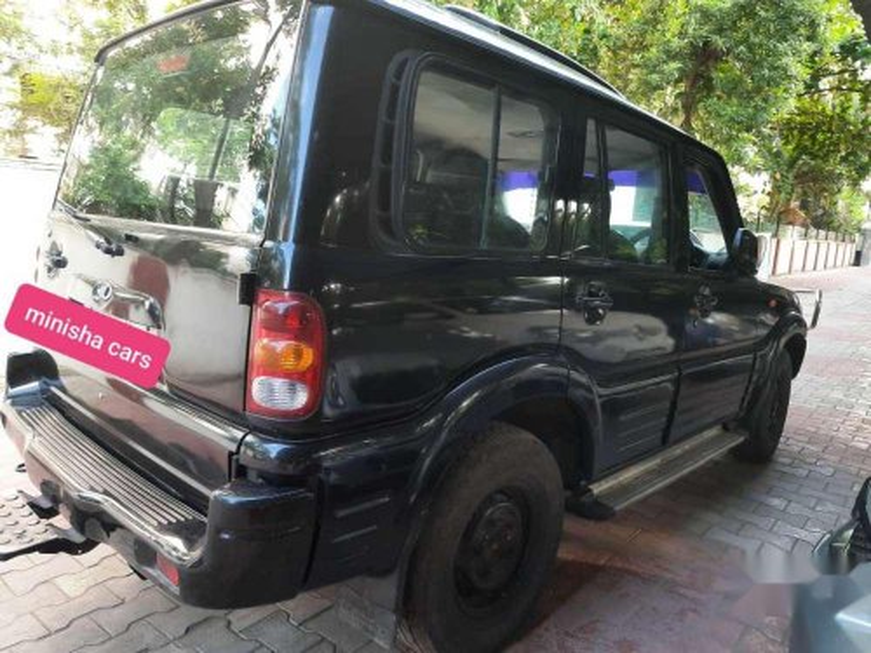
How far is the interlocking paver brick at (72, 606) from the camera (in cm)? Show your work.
Opposite edges: (30, 608), (129, 594)
True size ≈ 37.8 cm
Apparent size = √((129 - 30)² + (608 - 594)²) = 100 px
Focal length ≈ 690 px
Distance = focal length × true size / apparent size = 690 × 37.8 / 100 = 260.8 cm
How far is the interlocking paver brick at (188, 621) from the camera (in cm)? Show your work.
Opposite edges: (163, 636), (221, 613)
True size ≈ 23.3 cm
Apparent size = √((221 - 163)² + (636 - 613)²) = 62 px
Distance = focal length × true size / apparent size = 690 × 23.3 / 62 = 259.3 cm
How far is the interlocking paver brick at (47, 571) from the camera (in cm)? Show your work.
Opposite edges: (0, 571), (82, 570)
True size ≈ 34.0 cm
Apparent size = √((82 - 0)² + (571 - 570)²) = 82 px
Distance = focal length × true size / apparent size = 690 × 34.0 / 82 = 286.1 cm
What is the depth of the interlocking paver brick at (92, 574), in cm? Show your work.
Opposite edges: (53, 582), (127, 566)
True size ≈ 31.4 cm
Apparent size = √((127 - 53)² + (582 - 566)²) = 76 px
Distance = focal length × true size / apparent size = 690 × 31.4 / 76 = 285.1 cm
